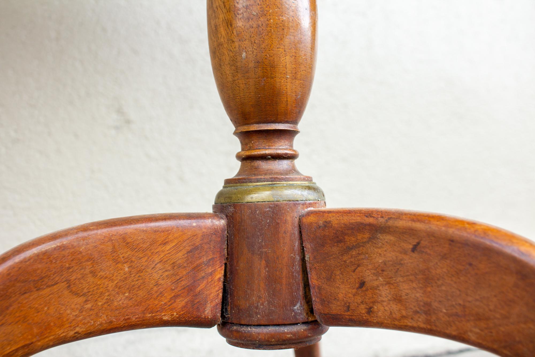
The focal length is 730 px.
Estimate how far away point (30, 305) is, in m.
0.388
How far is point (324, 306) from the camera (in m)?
0.419
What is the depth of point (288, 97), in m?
0.436
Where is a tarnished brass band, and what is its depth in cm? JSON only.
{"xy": [269, 193], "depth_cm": 43.0}
